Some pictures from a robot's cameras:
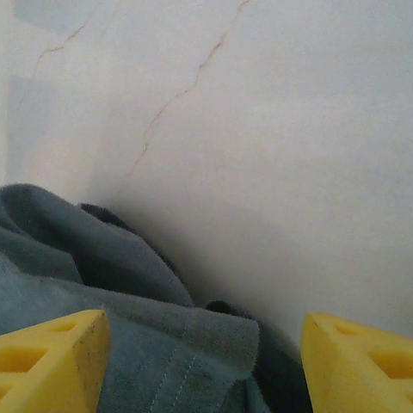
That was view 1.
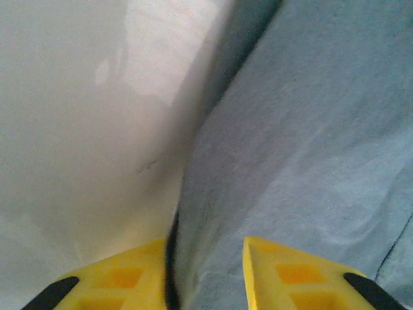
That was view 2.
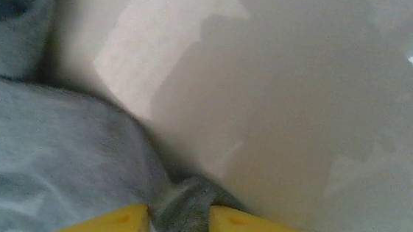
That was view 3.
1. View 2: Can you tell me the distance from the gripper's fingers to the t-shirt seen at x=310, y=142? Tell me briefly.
It measures 5.4 centimeters.
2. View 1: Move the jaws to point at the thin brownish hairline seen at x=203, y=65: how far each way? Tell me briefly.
I'd say 0.1 centimeters left and 6.1 centimeters up.
